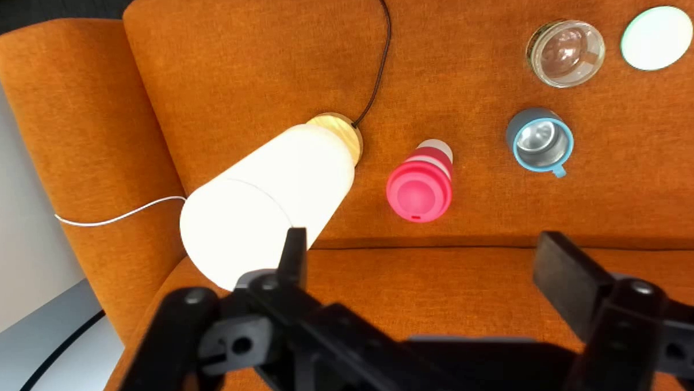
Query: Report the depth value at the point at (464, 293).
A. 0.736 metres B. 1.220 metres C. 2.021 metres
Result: A. 0.736 metres
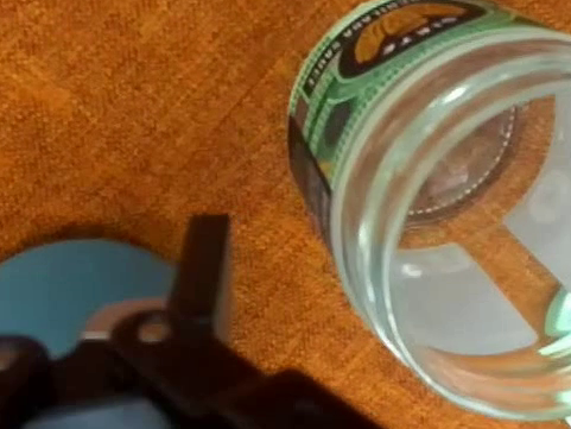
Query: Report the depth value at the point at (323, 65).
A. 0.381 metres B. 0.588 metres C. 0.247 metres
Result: C. 0.247 metres
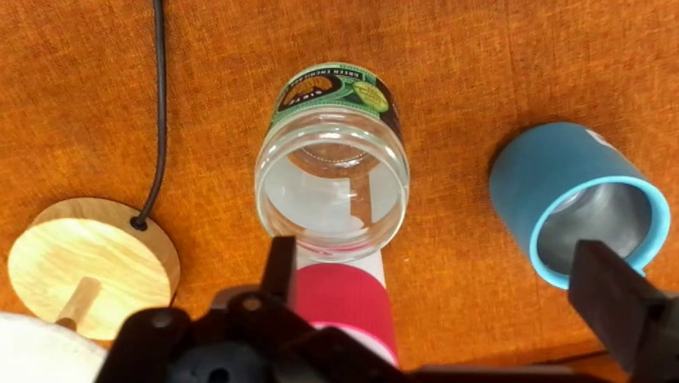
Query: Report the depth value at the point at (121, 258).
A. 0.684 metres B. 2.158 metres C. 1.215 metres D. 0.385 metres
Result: D. 0.385 metres
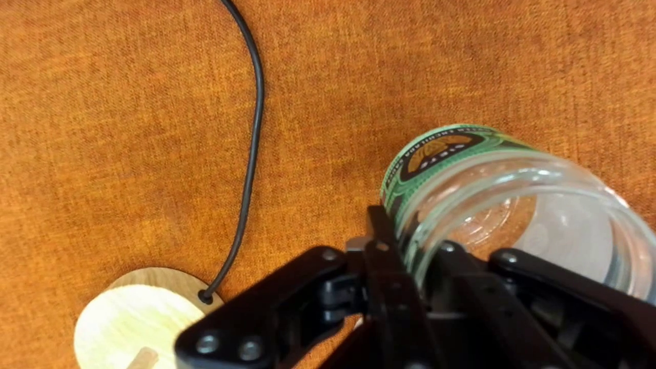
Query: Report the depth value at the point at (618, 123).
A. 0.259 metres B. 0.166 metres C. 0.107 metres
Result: A. 0.259 metres
